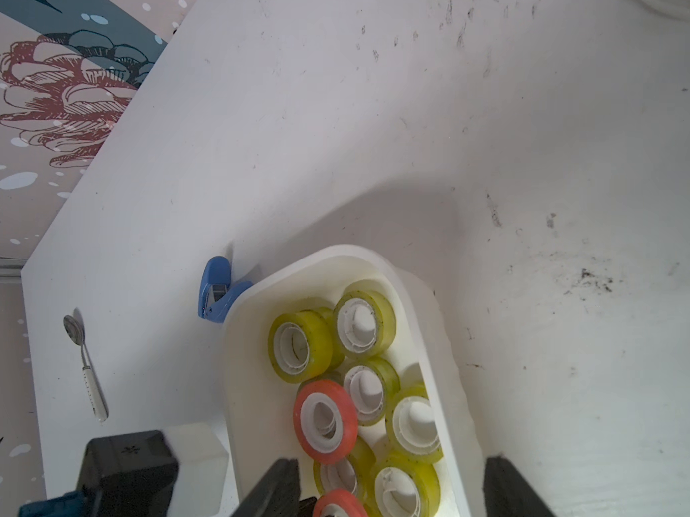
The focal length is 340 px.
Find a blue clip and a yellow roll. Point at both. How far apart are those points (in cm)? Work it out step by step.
Blue clip: at (218, 293), depth ≈ 33.0 cm
Yellow roll: at (405, 480), depth ≈ 21.5 cm
Gap across the image ≈ 20.8 cm
Depth gap = 33.0 - 21.5 = 11.5 cm
Straight-line distance = √(gap across the image² + depth gap²) = √(20.8² + 11.5²) = 23.8 cm
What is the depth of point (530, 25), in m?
0.201
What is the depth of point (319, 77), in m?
0.285
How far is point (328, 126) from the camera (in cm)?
27.8
